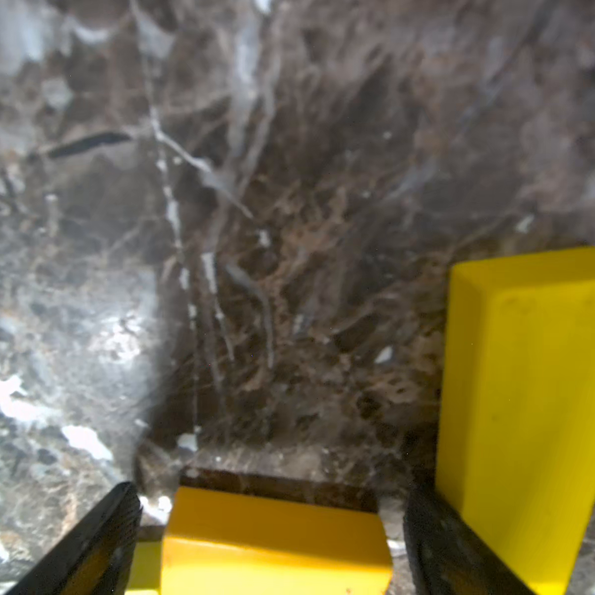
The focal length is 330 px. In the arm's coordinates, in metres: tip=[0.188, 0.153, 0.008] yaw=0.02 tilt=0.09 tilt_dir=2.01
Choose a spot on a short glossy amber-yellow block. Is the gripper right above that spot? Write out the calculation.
Short glossy amber-yellow block: pixel (276, 545)
Going straight down, the gripper lands at: (271, 494)
Offset right in the picture ~ 0.002 m
Offset up in the picture ~ -0.003 m
Picture right, in the arm's axes = (cos(yaw), sin(yaw)) = (cos(0.02), sin(0.02)) = (1.000, 0.020)
Picture up, in the arm's axes = (-sin(yaw), cos(yaw)) = (-0.020, 1.000)
Move = offset right * picture right + offset up * picture up = 0.002 * (1.000, 0.020) + (-0.003) * (-0.020, 1.000) = (0.002, -0.003) m
New position = tip + move = (0.188, 0.153) + (0.002, -0.003) = (0.190, 0.150) m
Distance to move = sqrt(0.002**2 + (-0.003)**2) = 0.004 m
Lined up (within 0.02 m)? 0.004 < 0.02, so yes
